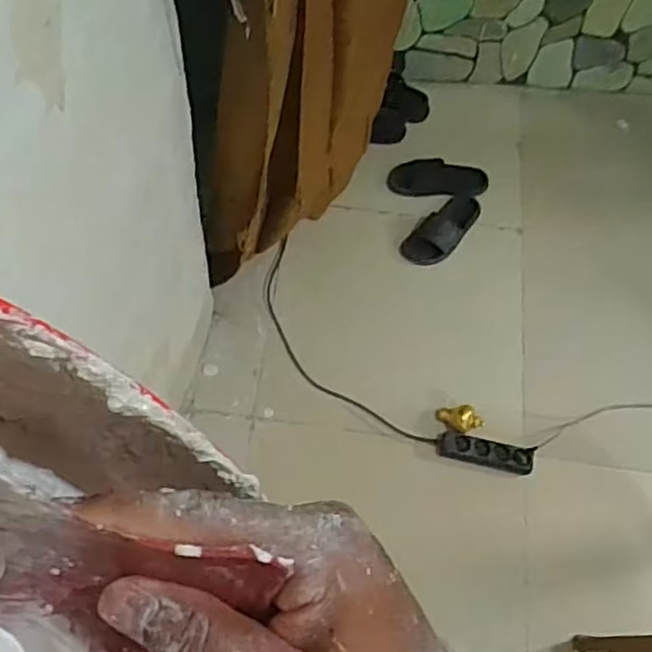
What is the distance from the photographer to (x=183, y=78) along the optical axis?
1.010 meters

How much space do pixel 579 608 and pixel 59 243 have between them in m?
1.384

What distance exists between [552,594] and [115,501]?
63.02 inches

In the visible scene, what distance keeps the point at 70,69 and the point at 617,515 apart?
1.432 m

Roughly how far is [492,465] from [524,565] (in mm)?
228

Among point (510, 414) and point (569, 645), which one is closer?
point (569, 645)

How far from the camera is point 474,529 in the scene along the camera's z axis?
152.6cm

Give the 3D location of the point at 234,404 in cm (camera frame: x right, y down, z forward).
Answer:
(-20.5, 17.7, 157.3)

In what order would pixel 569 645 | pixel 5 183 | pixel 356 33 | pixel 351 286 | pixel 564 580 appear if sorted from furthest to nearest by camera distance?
pixel 351 286 → pixel 564 580 → pixel 569 645 → pixel 356 33 → pixel 5 183

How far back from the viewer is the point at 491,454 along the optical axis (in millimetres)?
1551

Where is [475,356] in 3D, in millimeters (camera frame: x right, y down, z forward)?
(360, 74, 1716)

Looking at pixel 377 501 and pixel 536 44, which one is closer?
pixel 377 501

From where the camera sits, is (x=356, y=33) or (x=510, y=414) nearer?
(x=356, y=33)

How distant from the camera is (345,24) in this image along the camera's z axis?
120.1cm

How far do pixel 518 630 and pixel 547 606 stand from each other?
0.101 m

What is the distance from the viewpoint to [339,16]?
1171 mm

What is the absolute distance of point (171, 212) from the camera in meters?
1.120

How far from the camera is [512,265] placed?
174.9 centimetres

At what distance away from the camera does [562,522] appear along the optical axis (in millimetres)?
1600

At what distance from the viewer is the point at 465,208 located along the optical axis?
1798 mm

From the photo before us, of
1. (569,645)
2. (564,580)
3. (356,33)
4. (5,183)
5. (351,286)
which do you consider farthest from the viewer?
(351,286)

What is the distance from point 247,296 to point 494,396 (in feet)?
2.055

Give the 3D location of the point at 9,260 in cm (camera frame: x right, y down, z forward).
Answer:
(-31.0, -6.4, 68.5)
